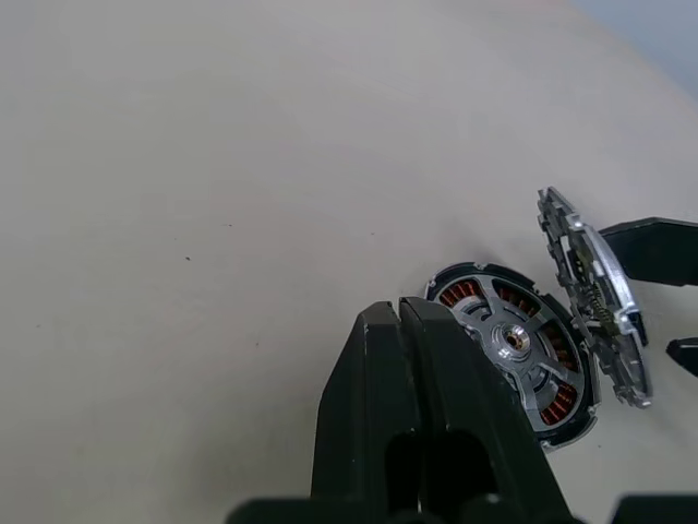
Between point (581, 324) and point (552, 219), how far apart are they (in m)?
0.047

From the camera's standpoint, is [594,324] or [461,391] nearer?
[461,391]

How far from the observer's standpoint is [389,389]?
0.216 feet

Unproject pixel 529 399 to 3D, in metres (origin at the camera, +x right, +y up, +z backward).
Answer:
(0.071, -0.053, -0.173)

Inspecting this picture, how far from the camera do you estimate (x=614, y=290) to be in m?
0.153

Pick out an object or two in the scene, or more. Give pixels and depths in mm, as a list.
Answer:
- motor housing (510,347): 179 mm

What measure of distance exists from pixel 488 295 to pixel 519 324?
0.018 meters

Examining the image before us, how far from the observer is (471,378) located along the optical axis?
0.067 metres

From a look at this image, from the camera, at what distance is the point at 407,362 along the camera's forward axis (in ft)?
0.237

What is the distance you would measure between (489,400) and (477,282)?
0.457ft

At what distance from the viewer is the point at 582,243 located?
0.545ft

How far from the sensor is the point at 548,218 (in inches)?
7.66

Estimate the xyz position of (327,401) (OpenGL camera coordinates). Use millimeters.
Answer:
(-4, -22, -70)

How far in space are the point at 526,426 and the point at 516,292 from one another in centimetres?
15.1

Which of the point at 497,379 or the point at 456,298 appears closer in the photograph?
the point at 497,379

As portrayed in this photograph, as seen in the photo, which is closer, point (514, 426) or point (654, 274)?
point (514, 426)

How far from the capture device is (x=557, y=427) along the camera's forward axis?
174 mm

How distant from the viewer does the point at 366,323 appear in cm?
8.3
